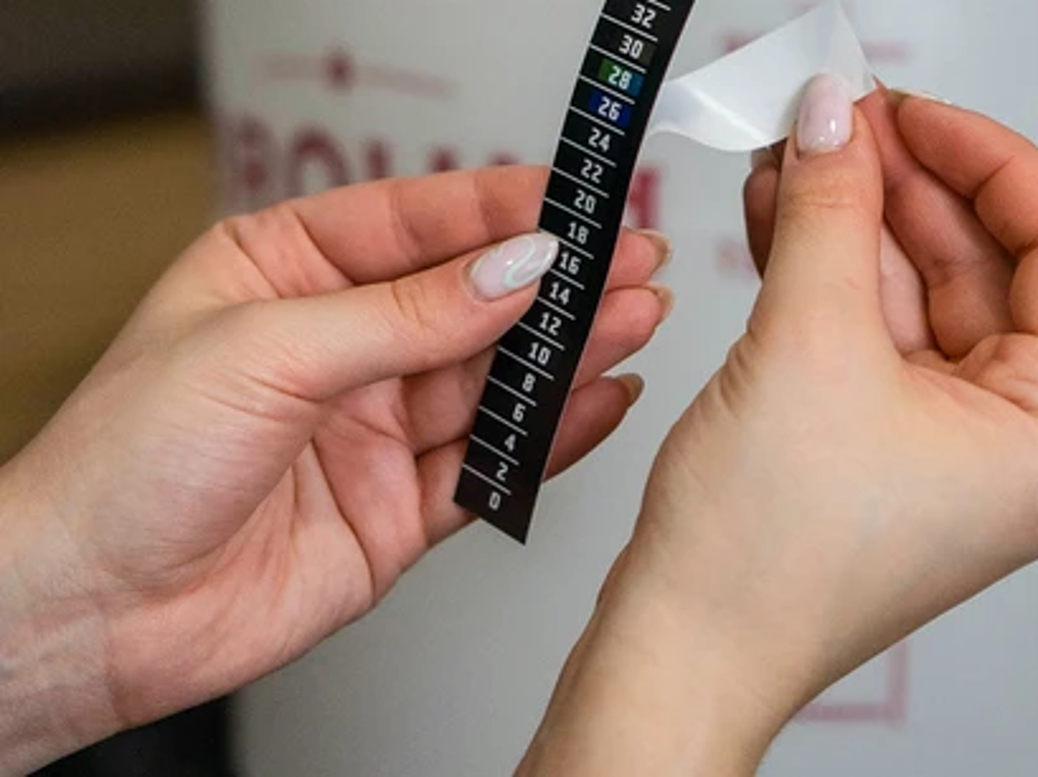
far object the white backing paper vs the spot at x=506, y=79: The spot at x=506, y=79.
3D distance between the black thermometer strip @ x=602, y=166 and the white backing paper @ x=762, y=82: 0.032 metres.
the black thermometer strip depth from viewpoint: 0.465 metres.
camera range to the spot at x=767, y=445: 0.426 metres.
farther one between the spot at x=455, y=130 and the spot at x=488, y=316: The spot at x=455, y=130.
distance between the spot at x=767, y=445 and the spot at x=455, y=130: 0.159 metres.
